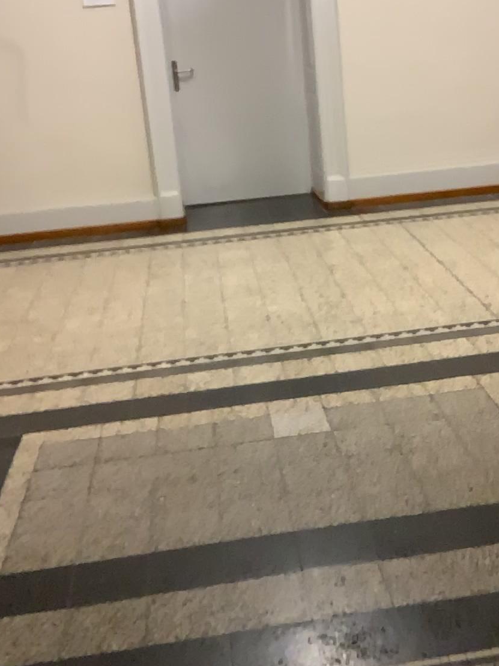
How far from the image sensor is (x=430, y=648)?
226cm

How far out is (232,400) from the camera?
375 centimetres

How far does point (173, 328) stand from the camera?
4596 mm

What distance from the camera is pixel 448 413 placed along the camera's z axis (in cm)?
341

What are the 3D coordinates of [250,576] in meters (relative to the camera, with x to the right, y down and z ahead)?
(0.01, 0.63, 2.62)

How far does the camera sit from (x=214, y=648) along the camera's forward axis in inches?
92.6

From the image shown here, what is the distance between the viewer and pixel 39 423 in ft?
12.1

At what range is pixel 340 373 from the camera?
153 inches

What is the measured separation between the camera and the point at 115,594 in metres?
2.60

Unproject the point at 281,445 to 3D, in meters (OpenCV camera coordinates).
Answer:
(0.11, 0.38, 3.32)

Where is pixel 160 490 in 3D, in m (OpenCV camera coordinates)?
(-0.27, 0.49, 3.10)

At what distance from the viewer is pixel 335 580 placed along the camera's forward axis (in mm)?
2546
